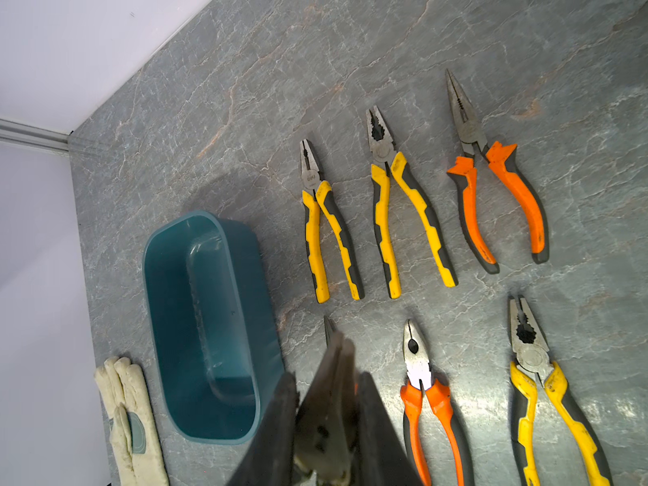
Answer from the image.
viewer distance to the teal storage box at (x=167, y=337) (millimetres) = 361
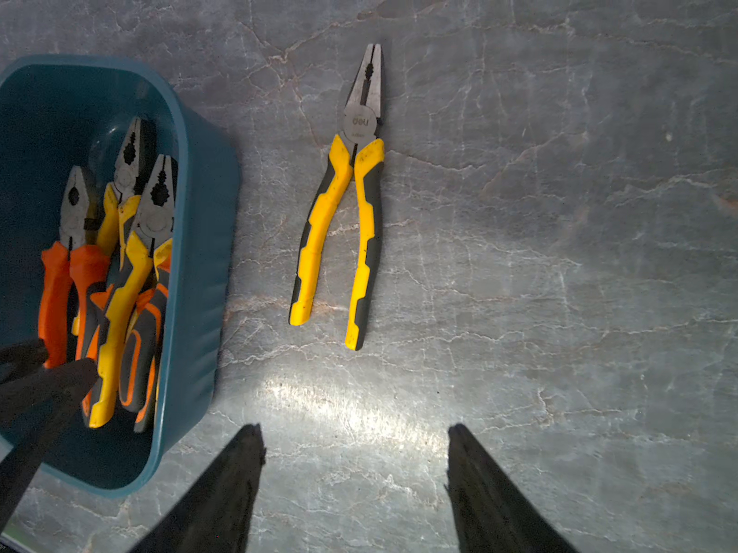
viewer distance to the dark teal storage box at (x=201, y=239) (millimetres) = 182
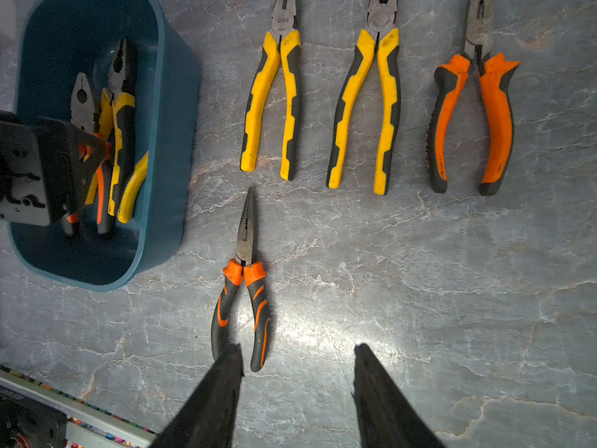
viewer distance to point (x=258, y=118) (millimetres) = 236
